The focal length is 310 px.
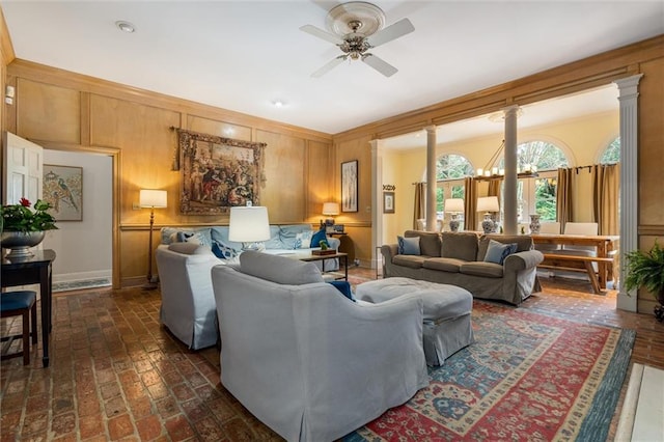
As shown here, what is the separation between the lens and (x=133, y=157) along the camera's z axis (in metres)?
4.81

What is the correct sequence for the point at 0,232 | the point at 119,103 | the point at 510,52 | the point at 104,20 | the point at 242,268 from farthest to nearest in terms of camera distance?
the point at 119,103 > the point at 510,52 > the point at 104,20 > the point at 0,232 > the point at 242,268

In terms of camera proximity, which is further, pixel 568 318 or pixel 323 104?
pixel 323 104

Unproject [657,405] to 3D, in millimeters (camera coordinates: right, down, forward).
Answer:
(1775, 1005, 1673)

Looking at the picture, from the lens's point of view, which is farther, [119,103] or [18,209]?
[119,103]

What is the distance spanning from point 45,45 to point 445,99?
18.1 ft

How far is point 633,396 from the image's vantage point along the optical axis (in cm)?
183

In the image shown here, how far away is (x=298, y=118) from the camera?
6.24 m

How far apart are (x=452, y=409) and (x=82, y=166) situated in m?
6.55

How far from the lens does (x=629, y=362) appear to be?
2.33 m

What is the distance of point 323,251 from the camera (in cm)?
446

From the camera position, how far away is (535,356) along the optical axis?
97.1 inches

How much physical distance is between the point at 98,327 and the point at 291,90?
3927 mm

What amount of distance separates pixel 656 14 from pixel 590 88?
974mm

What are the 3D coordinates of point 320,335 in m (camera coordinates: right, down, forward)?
(-0.05, 0.52, 1.39)

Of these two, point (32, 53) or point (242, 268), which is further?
point (32, 53)

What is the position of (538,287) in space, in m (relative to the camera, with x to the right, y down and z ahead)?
(2.94, 0.95, 4.36)

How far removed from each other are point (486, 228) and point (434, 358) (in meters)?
3.48

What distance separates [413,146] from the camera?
8414 millimetres

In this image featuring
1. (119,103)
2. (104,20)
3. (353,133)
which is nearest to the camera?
(104,20)

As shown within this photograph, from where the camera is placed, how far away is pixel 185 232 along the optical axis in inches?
184

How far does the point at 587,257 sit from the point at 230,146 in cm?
615

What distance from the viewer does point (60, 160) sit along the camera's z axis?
17.1 ft
